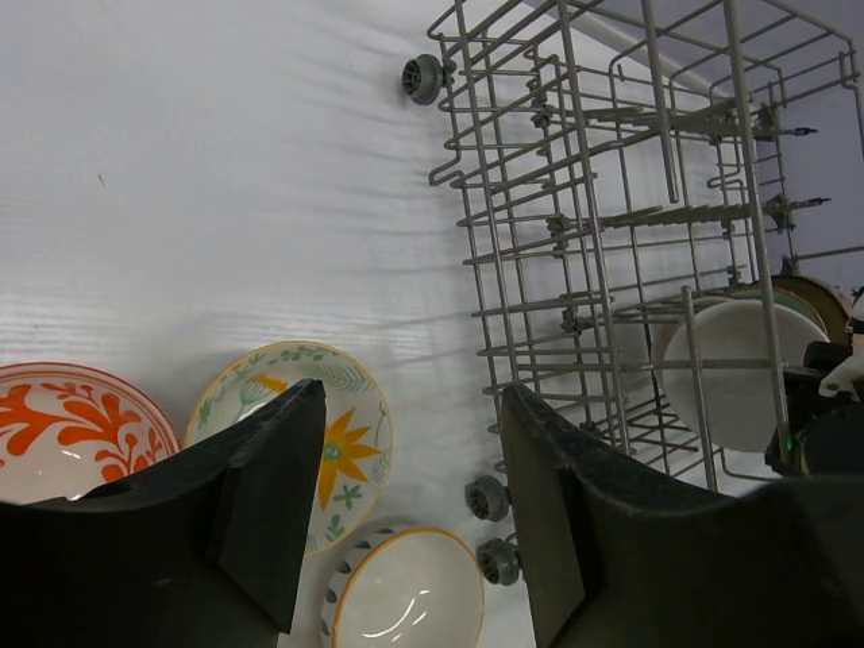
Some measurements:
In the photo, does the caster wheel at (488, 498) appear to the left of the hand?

No.

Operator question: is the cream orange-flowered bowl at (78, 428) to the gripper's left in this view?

Yes.

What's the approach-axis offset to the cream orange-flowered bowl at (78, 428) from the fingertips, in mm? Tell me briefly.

48 mm from the fingertips.

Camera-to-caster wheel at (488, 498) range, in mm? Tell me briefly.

The caster wheel at (488, 498) sits about 411 mm away.

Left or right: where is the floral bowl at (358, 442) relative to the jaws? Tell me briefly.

Left for the floral bowl at (358, 442).

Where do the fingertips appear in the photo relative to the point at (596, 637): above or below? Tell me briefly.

The fingertips appear above the point at (596, 637) in the photo.

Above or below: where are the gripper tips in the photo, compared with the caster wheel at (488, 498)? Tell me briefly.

In the photo, the gripper tips are above the caster wheel at (488, 498).

